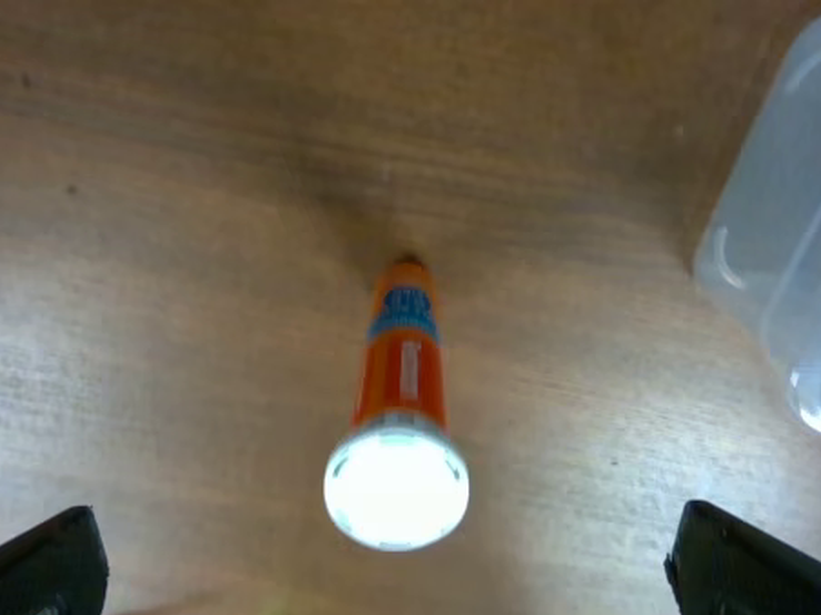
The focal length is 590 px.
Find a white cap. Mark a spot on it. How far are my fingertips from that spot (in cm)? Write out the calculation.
Where the fingertips would meet: at (387, 536), depth ≈ 9.5 cm
White cap: at (398, 474), depth ≈ 13.7 cm
Ahead = object depth − fingertip depth = 13.7 − 9.5 = 4.2 cm
Right of the fingertips ≈ 0.2 cm
Down from the fingertips ≈ 0.0 cm
Straight-line distance = √(ahead² + right² + down²) = √(4.2² + 0.2² + 0.0²) = 4.2 cm
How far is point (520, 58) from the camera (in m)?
0.224
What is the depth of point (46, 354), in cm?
28.5
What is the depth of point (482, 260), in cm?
25.6
